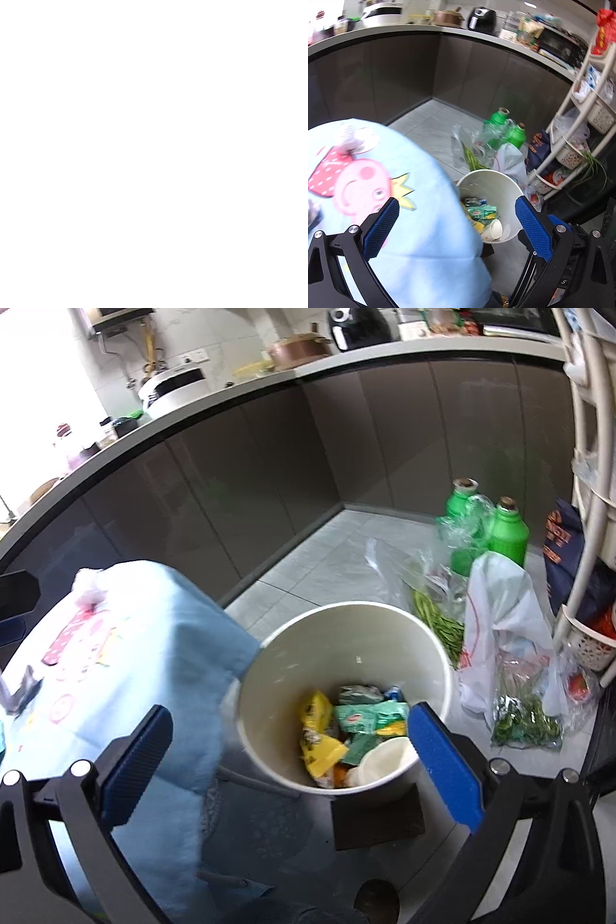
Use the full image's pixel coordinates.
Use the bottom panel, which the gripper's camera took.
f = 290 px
Question: Tell me the distance from the camera to the spot at x=188, y=470. A rough figure will do.
Answer: 0.87 m.

Question: Which one is deeper in the image, the green foil packet at x=362, y=716 or the white paper cup at x=386, y=758?
Answer: The green foil packet.

Question: What is the depth value of the yellow crinkled snack packet at x=317, y=735? A rough figure will do.
Answer: 0.28 m.

